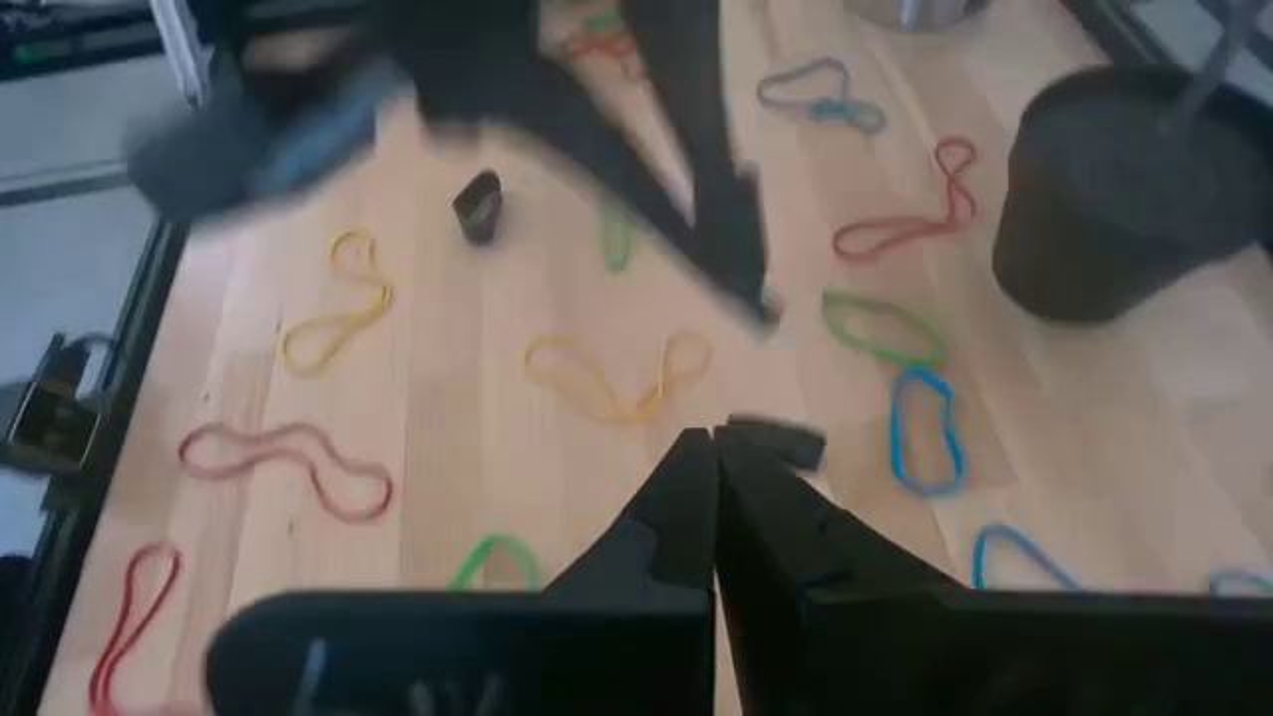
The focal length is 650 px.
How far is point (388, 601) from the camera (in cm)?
3.6
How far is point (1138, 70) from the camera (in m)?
0.338
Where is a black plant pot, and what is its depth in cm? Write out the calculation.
Pixel: (1138, 201)
Edges: (1132, 68), (1132, 307)
Apparent span = 307 - 68 = 239 px
Actual span ≈ 12.6 cm
Depth = focal length × actual span / apparent span = 650 × 12.6 / 239 = 34.3 cm
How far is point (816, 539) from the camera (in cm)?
6.7
